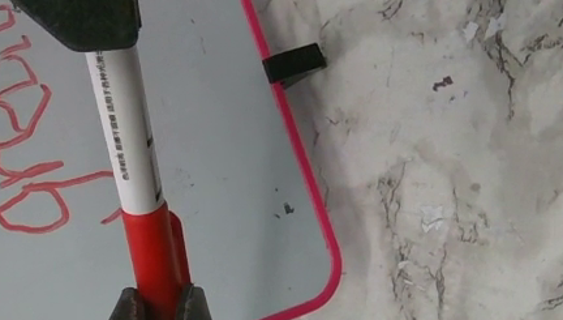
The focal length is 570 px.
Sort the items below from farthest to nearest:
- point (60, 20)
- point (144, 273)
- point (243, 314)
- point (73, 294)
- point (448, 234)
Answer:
point (448, 234)
point (243, 314)
point (73, 294)
point (144, 273)
point (60, 20)

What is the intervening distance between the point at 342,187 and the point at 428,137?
0.05 m

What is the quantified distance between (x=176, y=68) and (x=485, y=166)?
159 mm

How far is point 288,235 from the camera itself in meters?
0.29

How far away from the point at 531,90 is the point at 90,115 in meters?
0.20

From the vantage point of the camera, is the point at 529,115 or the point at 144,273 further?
the point at 529,115

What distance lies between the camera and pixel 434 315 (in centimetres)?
30.3

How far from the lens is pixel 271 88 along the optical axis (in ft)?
1.01

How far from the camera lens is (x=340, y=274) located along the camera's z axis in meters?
0.29

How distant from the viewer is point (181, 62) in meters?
0.29

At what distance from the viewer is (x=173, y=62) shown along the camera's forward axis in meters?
0.29

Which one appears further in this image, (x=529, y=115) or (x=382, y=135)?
(x=382, y=135)

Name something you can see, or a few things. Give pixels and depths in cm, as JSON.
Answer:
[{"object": "red cap", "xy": [155, 252], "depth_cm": 12.6}, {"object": "white marker", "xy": [128, 135], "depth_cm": 11.4}]

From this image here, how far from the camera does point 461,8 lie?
29.3 centimetres

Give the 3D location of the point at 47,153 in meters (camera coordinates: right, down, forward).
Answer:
(-0.110, -0.004, 0.255)

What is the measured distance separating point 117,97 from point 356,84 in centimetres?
22.1

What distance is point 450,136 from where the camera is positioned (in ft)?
0.97

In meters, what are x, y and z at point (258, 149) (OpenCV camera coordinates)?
(-0.013, -0.005, 0.296)
